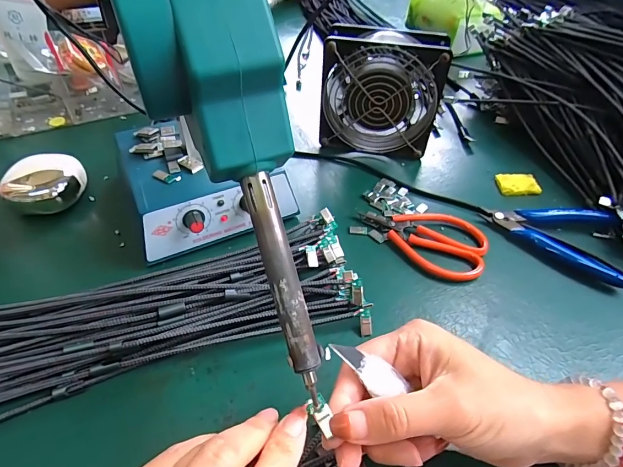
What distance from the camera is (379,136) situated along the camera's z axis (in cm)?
41.6

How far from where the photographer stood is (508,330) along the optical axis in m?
0.279

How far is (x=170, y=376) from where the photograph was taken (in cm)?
25.4

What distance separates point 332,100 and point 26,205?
1.005 ft

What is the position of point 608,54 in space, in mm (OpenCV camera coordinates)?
(309, -186, 397)

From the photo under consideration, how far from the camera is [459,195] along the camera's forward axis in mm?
391

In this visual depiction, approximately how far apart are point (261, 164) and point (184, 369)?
16.9 cm

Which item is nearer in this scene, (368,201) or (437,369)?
(437,369)

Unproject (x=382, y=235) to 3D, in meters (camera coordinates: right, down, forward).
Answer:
(0.063, 0.002, 0.344)

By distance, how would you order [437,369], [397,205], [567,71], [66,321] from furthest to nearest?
[567,71] → [397,205] → [66,321] → [437,369]

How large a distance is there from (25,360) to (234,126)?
222 millimetres

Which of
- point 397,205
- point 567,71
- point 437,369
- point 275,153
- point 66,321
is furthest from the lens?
point 567,71

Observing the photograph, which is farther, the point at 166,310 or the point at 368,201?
the point at 368,201

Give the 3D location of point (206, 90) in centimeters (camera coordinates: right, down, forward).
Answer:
(-3.8, -5.2, 13.8)

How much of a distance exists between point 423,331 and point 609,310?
0.201m

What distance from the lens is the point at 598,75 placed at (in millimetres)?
397

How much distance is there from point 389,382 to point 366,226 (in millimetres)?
180

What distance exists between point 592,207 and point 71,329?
46.1cm

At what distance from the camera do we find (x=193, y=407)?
0.243m

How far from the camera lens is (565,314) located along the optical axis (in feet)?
0.945

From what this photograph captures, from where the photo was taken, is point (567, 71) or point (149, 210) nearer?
point (149, 210)

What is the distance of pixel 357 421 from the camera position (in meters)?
0.173

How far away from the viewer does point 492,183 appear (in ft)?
1.331
